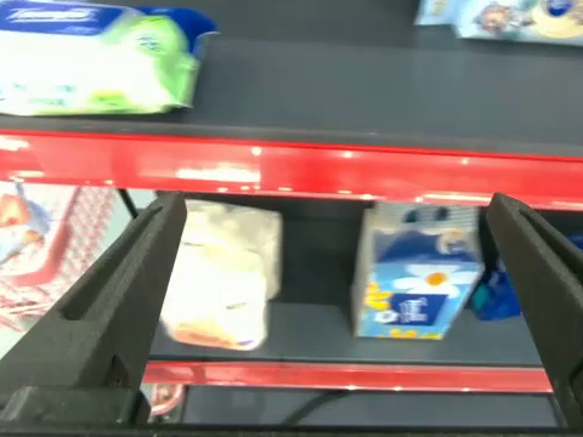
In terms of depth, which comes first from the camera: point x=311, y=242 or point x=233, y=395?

point x=311, y=242

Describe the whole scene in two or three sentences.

A two-fingered dark gripper reaches towards dark shelves with shiny red front edges, where a few packaged goods are set out. The items include soft packets and a carton decorated with a flower. A pink basket-like container is partly visible at the left.

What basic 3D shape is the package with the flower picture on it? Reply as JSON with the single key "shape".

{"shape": "box"}

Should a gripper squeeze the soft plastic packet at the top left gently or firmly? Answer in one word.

Gently

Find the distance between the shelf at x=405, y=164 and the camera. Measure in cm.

28.0 centimetres

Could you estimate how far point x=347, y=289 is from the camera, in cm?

68.7 centimetres

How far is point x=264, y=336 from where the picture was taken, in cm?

61.8 centimetres

